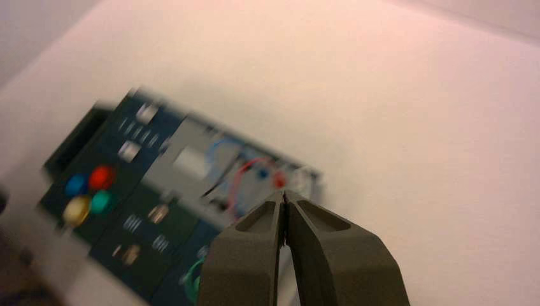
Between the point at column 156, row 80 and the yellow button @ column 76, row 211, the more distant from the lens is the point at column 156, row 80.
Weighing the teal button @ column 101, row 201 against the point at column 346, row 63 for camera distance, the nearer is the teal button @ column 101, row 201.
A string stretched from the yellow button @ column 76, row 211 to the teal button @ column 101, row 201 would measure 3.4 cm.
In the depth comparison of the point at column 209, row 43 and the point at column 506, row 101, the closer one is the point at column 506, row 101.
